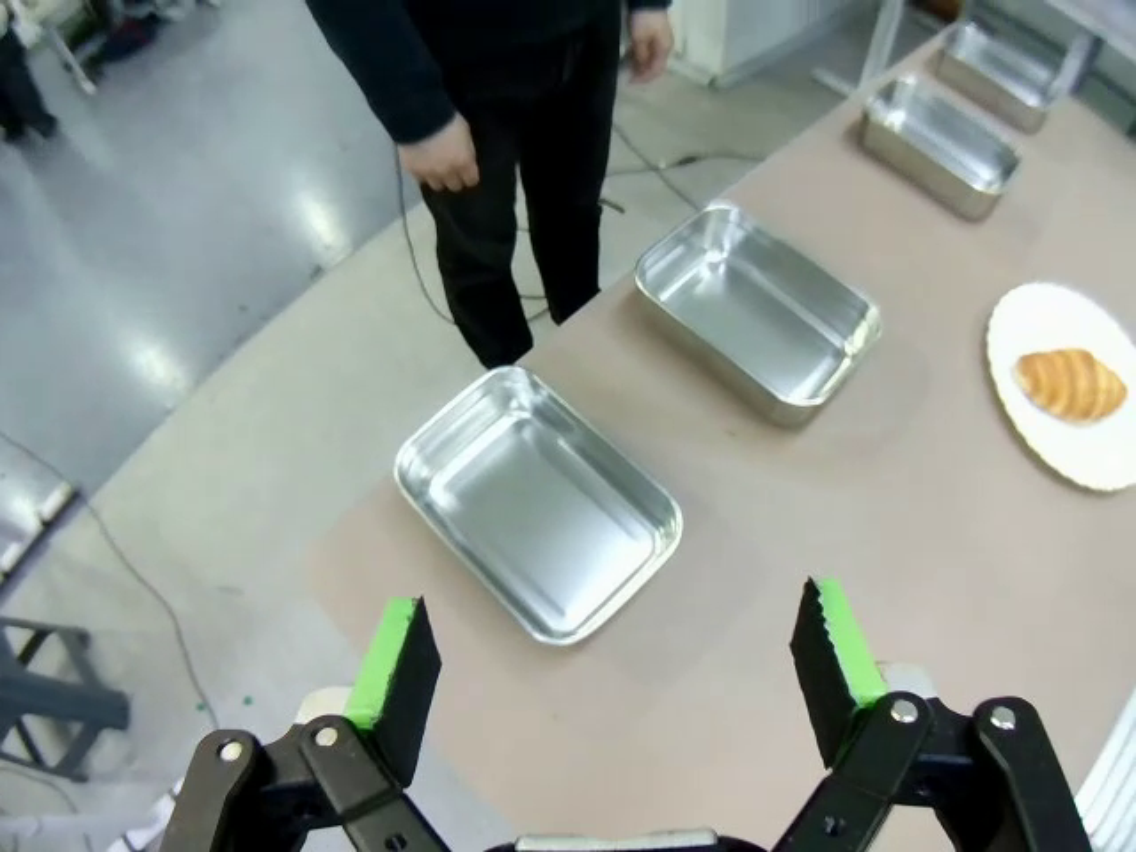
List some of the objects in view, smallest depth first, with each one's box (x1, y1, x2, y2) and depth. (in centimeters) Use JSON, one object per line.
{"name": "white plate", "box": [987, 284, 1136, 492], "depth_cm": 44.7}
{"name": "croissant", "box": [1015, 348, 1127, 422], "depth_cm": 45.2}
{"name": "silver metal tray", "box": [394, 367, 682, 644], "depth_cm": 47.4}
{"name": "silver metal tray", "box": [635, 202, 880, 426], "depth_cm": 53.4}
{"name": "silver metal tray", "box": [861, 76, 1019, 220], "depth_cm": 63.4}
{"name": "silver metal tray", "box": [937, 23, 1058, 133], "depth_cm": 68.8}

